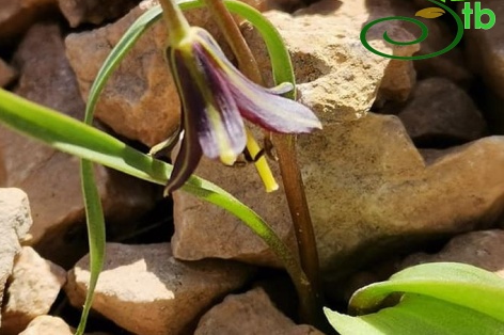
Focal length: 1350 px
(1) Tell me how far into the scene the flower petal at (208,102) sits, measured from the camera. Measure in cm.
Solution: Close to 21.1 centimetres.
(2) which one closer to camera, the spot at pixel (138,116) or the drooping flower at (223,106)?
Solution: The drooping flower at (223,106), it seems.
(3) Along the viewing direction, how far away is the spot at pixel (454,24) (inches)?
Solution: The depth is 12.0 inches.
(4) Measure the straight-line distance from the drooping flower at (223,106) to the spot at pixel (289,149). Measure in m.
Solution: It comes to 0.042 metres.
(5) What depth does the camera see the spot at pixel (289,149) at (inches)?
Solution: It's 9.9 inches away.
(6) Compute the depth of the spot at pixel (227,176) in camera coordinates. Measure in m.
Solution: Approximately 0.272 metres.
